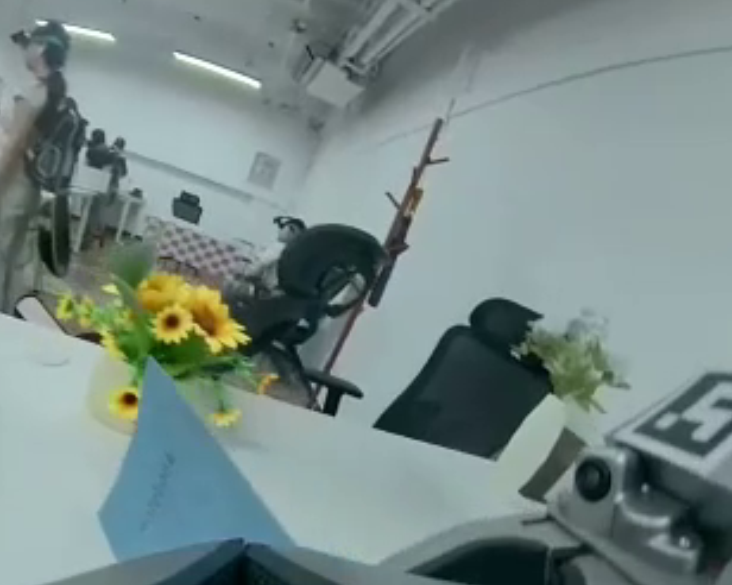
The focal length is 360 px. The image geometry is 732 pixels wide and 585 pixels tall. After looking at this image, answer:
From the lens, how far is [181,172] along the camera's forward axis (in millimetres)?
4699

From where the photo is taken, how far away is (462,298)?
5.610 feet

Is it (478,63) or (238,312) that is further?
(478,63)

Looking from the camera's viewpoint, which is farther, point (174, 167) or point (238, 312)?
point (174, 167)

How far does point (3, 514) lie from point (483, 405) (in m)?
1.164

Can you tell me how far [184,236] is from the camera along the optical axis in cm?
332.3

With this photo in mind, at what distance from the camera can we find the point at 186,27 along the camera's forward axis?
170.52 inches

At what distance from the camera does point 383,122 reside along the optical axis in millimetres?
3433

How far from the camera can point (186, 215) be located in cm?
478.9

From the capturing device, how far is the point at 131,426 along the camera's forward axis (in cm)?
28.7

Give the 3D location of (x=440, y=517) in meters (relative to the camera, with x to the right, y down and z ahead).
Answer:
(0.121, 0.305, 0.452)

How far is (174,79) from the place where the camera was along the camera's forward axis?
4463 millimetres

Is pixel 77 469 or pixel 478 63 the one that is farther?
pixel 478 63

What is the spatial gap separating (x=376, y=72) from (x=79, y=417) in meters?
4.744

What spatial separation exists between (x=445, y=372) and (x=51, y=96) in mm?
1974

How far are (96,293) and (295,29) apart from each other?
318.2 cm

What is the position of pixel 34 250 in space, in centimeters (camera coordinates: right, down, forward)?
(-164.7, -29.0, 131.3)

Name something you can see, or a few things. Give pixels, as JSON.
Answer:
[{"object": "blue cover", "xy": [181, 474]}]
